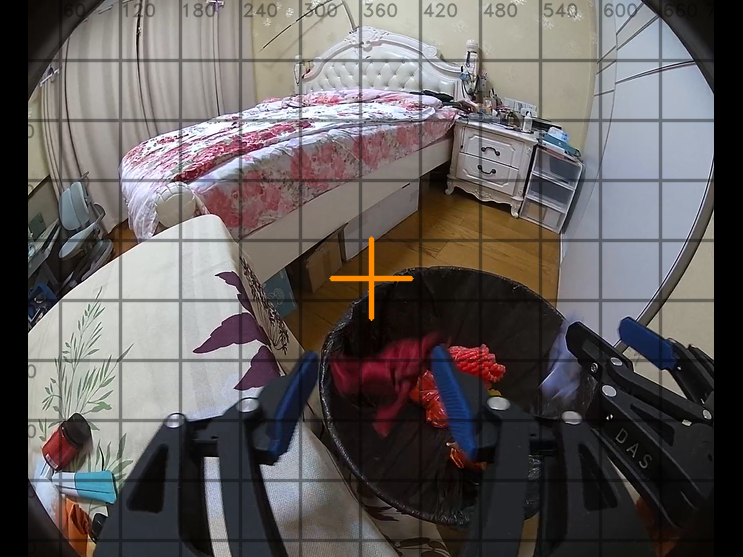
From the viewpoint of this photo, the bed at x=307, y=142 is 26.1 inches away.
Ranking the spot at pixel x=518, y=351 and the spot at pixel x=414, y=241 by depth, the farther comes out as the spot at pixel x=414, y=241.
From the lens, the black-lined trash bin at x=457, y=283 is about 11.9 inches away.
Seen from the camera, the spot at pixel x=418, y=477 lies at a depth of 6.9 inches.
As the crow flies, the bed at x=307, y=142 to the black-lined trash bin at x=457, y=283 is 24.6 inches.
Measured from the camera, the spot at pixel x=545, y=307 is 10.1 inches away.
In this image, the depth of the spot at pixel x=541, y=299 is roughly 10.3 inches.
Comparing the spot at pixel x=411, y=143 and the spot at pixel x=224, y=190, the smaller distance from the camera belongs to the spot at pixel x=224, y=190.
